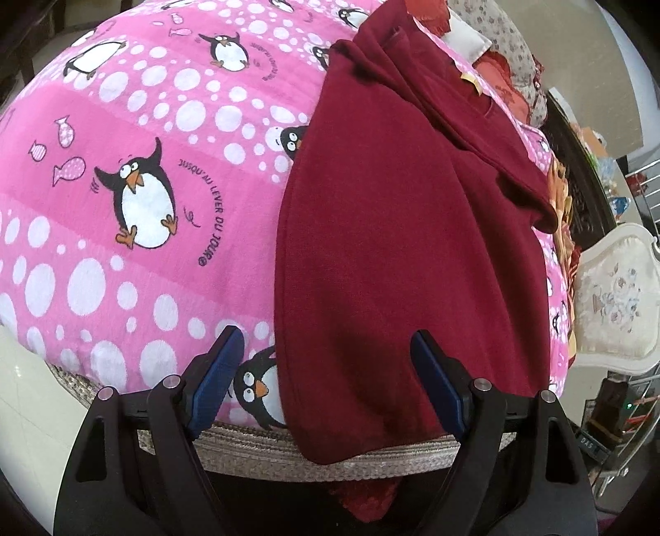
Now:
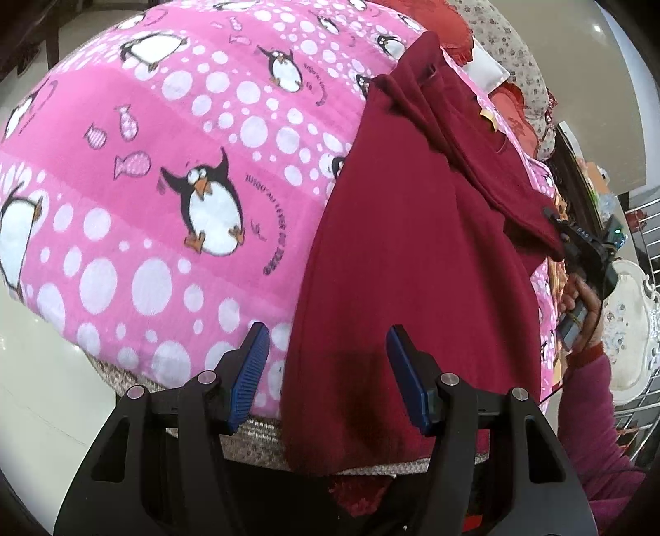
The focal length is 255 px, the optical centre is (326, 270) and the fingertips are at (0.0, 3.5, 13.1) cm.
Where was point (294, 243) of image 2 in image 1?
[232, 227]
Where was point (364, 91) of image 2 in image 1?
[323, 62]
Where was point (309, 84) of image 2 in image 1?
[256, 61]
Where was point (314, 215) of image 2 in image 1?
[258, 193]
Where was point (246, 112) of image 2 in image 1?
[183, 98]
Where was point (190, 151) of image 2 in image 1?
[123, 147]
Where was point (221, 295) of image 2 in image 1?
[155, 290]
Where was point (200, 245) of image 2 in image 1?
[132, 240]
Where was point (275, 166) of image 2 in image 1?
[214, 146]
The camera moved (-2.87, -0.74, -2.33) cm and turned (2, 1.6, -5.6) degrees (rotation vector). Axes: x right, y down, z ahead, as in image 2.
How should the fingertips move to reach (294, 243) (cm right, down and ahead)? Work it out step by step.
Same point in image 1: (232, 227)
Lens distortion: small
Without the rotation = (232, 227) rotated by (-2, -1.6, 5.6) degrees = (229, 226)
Disparity in x = 229 - 294 = -65 px
Pixels from centre = 229 - 326 = -97 px
Depth = (focal length * move right - pixels from centre * move ahead) / disparity = (255 * (-2.87) - (-97) * (-2.33)) / (-65) = (-731.85 - 226.01) / (-65) = -957.86 / (-65) = 14.7 cm
Right of the camera = (x - centre x) * depth / focal length = (294 - 326) * 14.7 / 255 = -1.8 cm
Down from the camera = (y - centre y) * depth / focal length = (243 - 270) * 14.7 / 255 = -1.6 cm
From the fingertips = (right, down, depth) - fingertips = (-1.8, -1.6, 14.7) - (0.0, 3.5, 13.1) = (-1.8, -5.1, 1.6) cm
If I closed now, would that point be between the fingertips? no
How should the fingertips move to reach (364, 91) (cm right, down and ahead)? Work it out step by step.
Same point in image 1: (323, 62)
Lens distortion: too large to triangulate
Depth by eye ≈ 21.3 cm
Right of the camera ≈ 3.9 cm
Down from the camera ≈ -18.4 cm
From the fingertips = (right, down, depth) - fingertips = (3.9, -18.4, 21.3) - (0.0, 3.5, 13.1) = (3.9, -21.9, 8.2) cm
If I closed now, would that point be between the fingertips? no
